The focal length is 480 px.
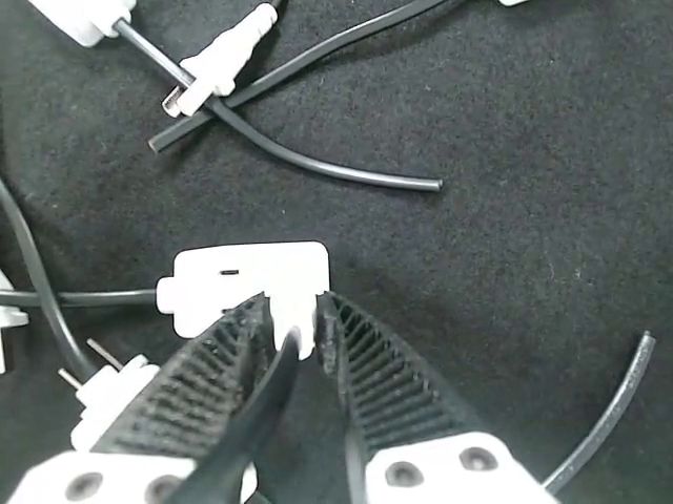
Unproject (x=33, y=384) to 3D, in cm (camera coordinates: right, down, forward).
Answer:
(-10.2, 4.8, 16.4)

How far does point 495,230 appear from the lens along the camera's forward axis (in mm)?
169

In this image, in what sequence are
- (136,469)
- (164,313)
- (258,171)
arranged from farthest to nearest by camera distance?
1. (258,171)
2. (164,313)
3. (136,469)

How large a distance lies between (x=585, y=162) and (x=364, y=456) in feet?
0.46

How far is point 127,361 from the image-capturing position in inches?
6.50

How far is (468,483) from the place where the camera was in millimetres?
73

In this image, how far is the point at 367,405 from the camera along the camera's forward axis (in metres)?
0.09

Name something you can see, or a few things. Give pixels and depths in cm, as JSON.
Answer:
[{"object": "white two-prong plug", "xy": [105, 392], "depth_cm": 14.1}, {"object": "white rectangular plastic outlet socket", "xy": [245, 278], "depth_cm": 14.6}]

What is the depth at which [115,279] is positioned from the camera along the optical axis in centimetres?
16.9

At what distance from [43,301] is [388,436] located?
12.7 centimetres

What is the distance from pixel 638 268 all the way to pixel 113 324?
0.603 ft

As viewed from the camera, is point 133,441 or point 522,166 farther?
point 522,166

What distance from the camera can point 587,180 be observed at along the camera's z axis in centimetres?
17.1

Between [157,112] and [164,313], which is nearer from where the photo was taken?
[164,313]

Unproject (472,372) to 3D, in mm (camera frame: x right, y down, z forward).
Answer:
(48, 43, 163)

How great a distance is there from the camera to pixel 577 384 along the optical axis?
162 millimetres

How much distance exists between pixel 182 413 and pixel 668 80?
197mm

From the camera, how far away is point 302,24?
18.0cm
